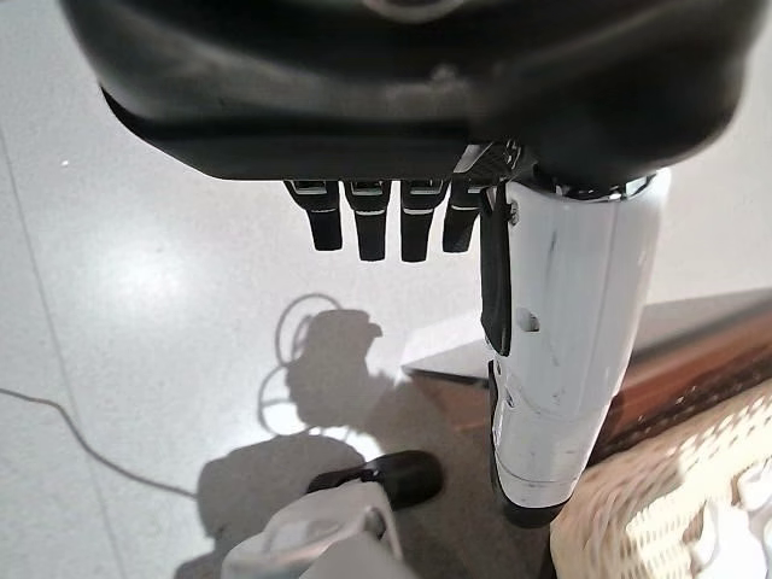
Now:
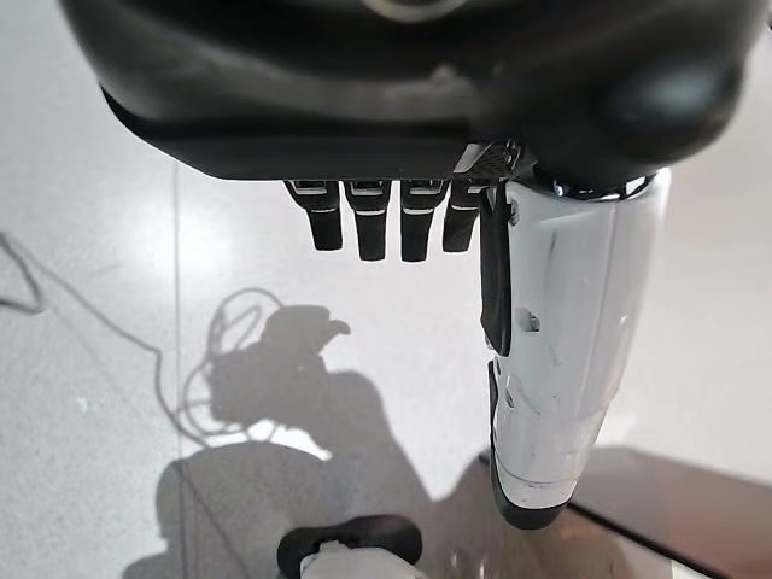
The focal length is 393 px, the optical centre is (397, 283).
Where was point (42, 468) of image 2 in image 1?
out of view
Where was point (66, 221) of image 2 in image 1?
out of view
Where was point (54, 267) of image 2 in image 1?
out of view
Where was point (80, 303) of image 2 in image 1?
out of view
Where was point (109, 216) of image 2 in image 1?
out of view
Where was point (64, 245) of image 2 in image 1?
out of view
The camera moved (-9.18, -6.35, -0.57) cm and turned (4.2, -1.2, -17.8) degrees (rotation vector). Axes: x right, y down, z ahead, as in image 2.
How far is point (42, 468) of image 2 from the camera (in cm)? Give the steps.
Match in image 1: out of view, so can't triangulate
Depth by eye ≈ 42.4 cm
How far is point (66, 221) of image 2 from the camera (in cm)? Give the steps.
Match in image 1: out of view, so can't triangulate
Depth by eye ≈ 46.3 cm
